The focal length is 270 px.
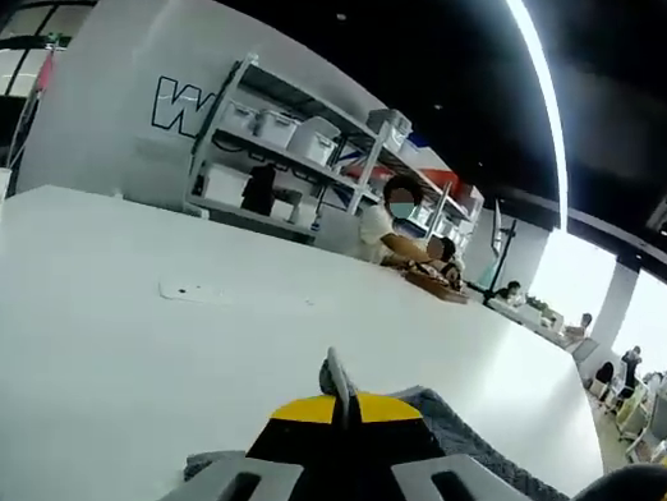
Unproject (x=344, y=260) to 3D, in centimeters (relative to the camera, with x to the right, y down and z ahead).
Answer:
(4.6, 4.1, 116.1)

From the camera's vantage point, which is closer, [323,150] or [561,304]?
[323,150]

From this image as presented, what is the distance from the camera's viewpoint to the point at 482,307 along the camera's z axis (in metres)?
1.529

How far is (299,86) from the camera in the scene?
1.923m

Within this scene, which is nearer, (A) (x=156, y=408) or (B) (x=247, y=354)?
(A) (x=156, y=408)

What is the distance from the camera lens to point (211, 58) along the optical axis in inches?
72.67

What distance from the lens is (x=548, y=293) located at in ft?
13.769

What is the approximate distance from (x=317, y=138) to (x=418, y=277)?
144.7 cm

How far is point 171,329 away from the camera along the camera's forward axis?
23.3 centimetres

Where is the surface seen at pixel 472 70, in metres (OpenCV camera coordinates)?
(1.373, -1.873, 2.040)

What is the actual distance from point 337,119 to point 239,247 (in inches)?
83.78

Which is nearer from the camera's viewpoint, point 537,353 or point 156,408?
point 156,408

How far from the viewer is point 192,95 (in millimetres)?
1906

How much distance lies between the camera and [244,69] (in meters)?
1.583

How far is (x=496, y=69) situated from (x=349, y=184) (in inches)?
76.78

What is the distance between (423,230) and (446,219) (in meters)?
0.818

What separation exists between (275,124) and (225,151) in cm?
70.4

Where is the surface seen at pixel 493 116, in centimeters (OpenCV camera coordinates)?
(196.0, -171.6, 264.0)

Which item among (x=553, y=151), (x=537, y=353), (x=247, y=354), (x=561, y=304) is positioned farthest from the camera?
(x=561, y=304)

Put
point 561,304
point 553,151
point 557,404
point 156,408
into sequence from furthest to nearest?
point 561,304 → point 553,151 → point 557,404 → point 156,408

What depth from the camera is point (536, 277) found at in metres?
4.441

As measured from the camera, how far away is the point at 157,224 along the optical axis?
1.881 ft

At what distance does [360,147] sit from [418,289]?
236.1cm
